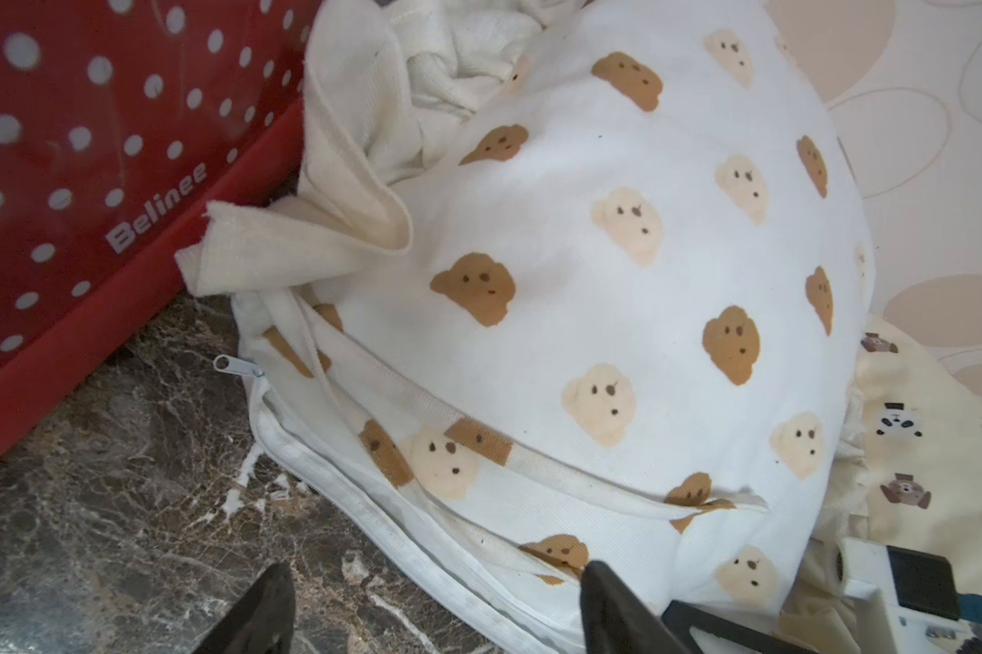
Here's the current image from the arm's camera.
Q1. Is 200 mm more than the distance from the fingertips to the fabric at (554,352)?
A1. yes

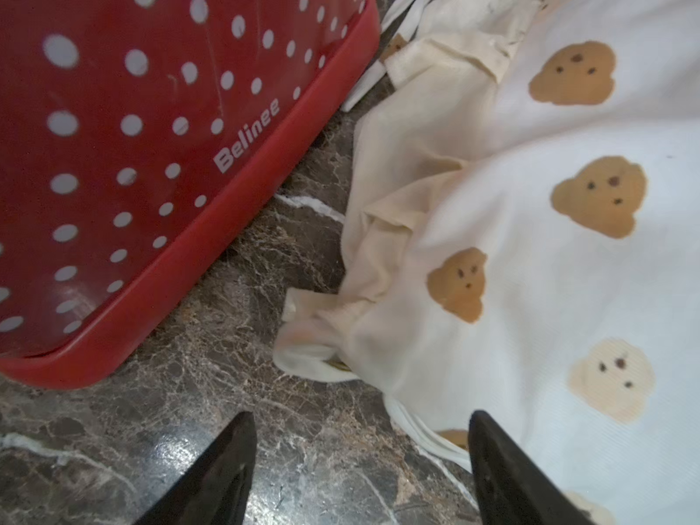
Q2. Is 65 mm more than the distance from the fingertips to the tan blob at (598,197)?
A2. no

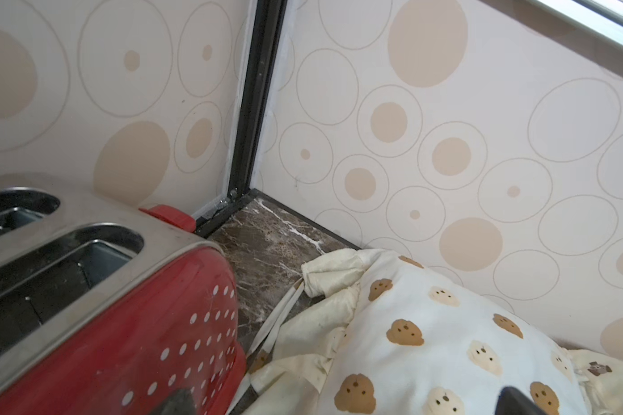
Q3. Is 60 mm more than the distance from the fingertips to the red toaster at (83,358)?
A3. no

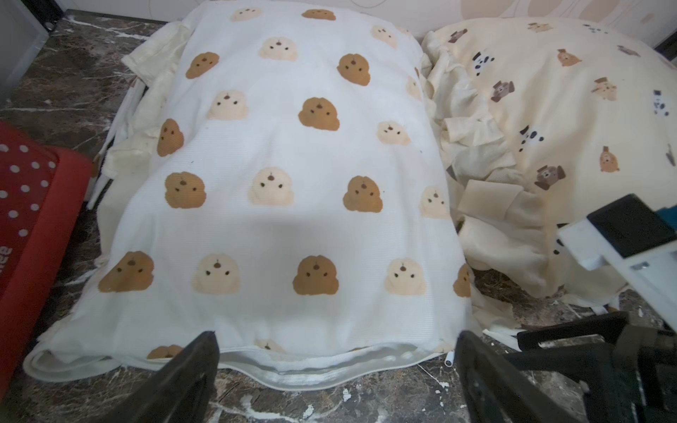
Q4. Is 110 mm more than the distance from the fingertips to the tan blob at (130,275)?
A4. no

